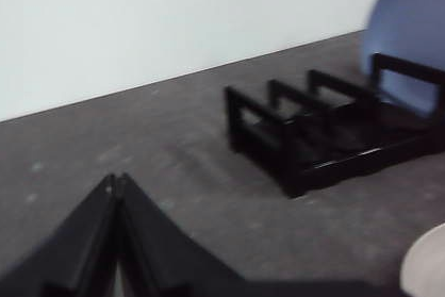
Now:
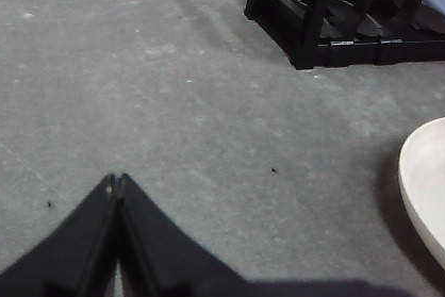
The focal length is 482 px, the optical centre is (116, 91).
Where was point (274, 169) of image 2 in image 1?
out of view
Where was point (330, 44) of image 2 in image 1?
[313, 167]
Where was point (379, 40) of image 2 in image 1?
[357, 154]
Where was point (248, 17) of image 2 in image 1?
[234, 151]
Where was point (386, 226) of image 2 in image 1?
out of view
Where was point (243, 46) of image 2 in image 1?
[235, 184]
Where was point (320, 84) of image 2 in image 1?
[316, 210]
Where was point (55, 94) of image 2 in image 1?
hidden
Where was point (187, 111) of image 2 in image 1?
hidden
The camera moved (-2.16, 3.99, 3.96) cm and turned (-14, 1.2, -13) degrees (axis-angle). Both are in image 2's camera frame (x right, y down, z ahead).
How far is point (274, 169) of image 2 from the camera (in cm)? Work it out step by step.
Same point in image 1: out of view, so can't triangulate
Depth by eye ≈ 31.6 cm
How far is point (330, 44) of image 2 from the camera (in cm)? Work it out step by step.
Same point in image 1: (313, 167)
Lens distortion: small
Without the rotation = (313, 167) rotated by (14, -1.2, 13) degrees = (289, 89)
Parallax in y = 89 − 44 = 45 px
Pixels from centre = 89 − 91 = -2 px
Depth = (focal length × move down − pixels from centre × move ahead) ÷ parallax = (482 × 3.99 − (-2) × 3.96) ÷ 45 = (1923.18 − (-7.92)) ÷ 45 = 1931.1 ÷ 45 = 42.9 cm
